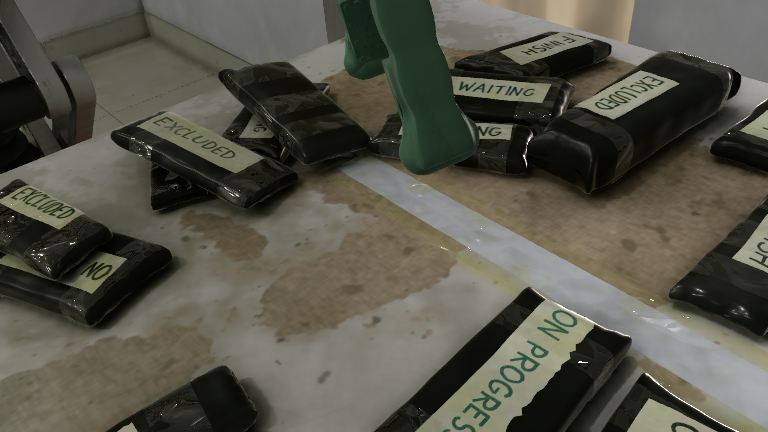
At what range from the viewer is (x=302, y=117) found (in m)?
0.44

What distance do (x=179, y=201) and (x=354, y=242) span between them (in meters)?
0.12

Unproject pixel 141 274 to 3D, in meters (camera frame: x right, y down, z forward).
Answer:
(-0.127, 0.031, 0.349)

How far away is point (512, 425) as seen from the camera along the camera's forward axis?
0.25 meters

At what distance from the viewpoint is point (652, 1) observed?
1.04m

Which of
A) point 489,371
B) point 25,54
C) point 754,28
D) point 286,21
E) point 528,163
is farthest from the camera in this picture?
point 286,21

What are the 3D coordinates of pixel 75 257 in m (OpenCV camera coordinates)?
(-0.158, 0.021, 0.341)

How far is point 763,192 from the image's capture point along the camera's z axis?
383mm

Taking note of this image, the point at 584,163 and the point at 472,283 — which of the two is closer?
the point at 472,283

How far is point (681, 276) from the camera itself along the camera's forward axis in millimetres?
333

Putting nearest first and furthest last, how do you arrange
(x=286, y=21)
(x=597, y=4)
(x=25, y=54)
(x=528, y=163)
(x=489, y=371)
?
(x=489, y=371), (x=528, y=163), (x=25, y=54), (x=597, y=4), (x=286, y=21)

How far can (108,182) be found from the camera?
1.440ft

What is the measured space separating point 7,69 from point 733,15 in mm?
973

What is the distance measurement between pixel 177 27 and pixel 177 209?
226.6cm

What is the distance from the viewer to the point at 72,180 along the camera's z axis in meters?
0.44

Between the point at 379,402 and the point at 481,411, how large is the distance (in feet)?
0.16

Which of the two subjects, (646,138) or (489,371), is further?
(646,138)

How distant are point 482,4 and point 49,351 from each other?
0.50 meters

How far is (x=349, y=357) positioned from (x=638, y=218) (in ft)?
0.60

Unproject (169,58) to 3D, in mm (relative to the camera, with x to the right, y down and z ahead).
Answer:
(-810, -595, 2510)

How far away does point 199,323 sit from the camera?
0.33 meters

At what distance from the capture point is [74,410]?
29.2cm
